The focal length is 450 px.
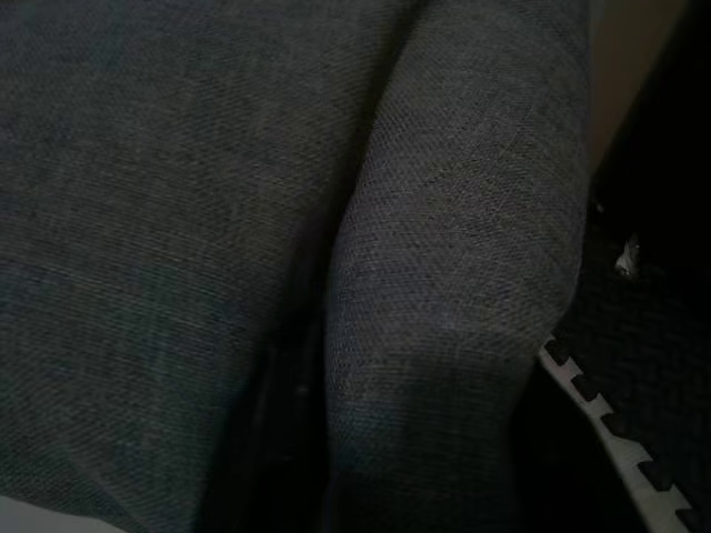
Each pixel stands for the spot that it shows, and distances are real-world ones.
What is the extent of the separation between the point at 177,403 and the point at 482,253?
54 mm

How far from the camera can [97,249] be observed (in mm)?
73

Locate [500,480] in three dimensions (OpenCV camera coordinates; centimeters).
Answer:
(2.0, 3.0, 6.1)

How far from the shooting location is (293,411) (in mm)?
65

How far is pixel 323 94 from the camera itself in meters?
0.088

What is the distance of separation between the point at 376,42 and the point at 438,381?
72 mm

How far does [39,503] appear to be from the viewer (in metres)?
0.080

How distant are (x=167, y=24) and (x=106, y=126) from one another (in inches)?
0.95

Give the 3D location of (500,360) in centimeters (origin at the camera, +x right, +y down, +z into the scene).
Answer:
(2.1, 1.5, 6.5)

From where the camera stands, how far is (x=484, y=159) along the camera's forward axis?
80mm

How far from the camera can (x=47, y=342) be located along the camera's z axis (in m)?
0.071

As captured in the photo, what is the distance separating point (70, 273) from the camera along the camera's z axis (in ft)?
0.237

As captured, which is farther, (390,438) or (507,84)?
(507,84)

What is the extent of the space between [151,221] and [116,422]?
3.2 centimetres

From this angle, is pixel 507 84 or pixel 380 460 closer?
pixel 380 460

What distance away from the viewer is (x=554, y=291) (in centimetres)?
7.6

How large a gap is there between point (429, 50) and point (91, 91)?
0.066 meters

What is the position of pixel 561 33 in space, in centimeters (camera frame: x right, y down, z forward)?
(4.6, -5.0, 10.0)

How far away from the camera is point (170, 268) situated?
0.072m
